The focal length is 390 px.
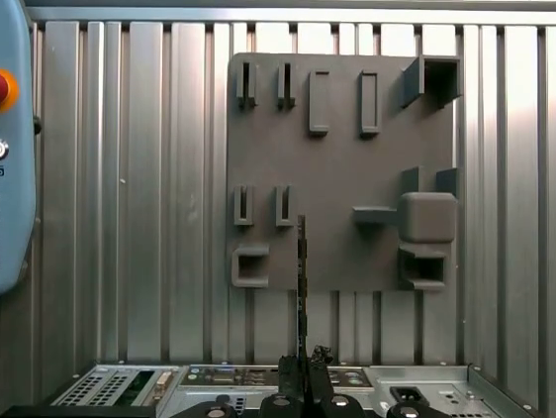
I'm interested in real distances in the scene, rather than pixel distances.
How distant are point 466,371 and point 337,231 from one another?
174mm

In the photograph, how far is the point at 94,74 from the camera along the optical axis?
362 millimetres

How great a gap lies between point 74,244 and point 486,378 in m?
0.384

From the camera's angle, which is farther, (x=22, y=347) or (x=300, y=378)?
(x=22, y=347)

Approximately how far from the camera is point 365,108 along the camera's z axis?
349 mm

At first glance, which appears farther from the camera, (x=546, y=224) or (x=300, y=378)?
(x=546, y=224)

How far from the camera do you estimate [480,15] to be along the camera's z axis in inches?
14.50

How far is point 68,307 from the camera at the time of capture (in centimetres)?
36.0

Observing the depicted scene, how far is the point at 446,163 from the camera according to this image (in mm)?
358

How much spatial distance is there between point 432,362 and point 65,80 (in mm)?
431

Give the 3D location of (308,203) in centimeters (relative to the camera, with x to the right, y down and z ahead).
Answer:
(2.7, -0.5, 35.7)

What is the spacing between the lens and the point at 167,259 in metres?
0.362

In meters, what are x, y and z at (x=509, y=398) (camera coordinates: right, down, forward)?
(0.175, 0.144, 0.295)

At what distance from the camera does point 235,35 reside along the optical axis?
36.4 centimetres

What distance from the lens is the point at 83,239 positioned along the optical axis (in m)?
0.361

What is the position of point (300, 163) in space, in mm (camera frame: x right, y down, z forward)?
(20, -41, 357)

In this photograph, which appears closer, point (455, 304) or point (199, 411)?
point (199, 411)

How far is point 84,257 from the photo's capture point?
361mm

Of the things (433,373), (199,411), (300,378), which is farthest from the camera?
(433,373)

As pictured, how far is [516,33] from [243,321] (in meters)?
0.375

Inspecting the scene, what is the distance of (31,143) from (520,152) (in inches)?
17.31

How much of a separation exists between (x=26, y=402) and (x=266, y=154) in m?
0.316

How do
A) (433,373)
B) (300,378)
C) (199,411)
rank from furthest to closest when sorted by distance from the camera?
(433,373), (300,378), (199,411)
